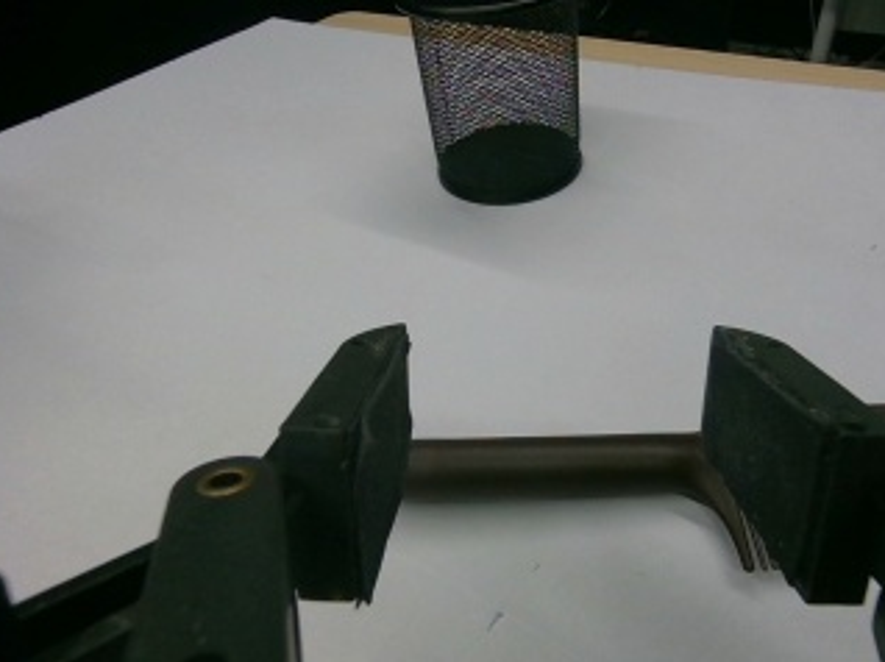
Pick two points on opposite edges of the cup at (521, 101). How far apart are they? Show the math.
Physical size ~ 7.5 cm
Opposite edges: (426, 103), (576, 100)
Apparent size = sqrt((576 - 426)**2 + (103 - 100)**2) = 150 px
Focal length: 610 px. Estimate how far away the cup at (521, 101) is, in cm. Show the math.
Distance = focal length * physical size / apparent size = 610 * 7.5 / 150 = 30.5 cm
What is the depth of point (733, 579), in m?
0.172
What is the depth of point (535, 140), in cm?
30.3
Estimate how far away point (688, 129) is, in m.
0.363
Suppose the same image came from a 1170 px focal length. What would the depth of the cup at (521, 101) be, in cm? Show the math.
Distance = focal length * physical size / apparent size = 1170 * 7.5 / 150 = 58.5 cm
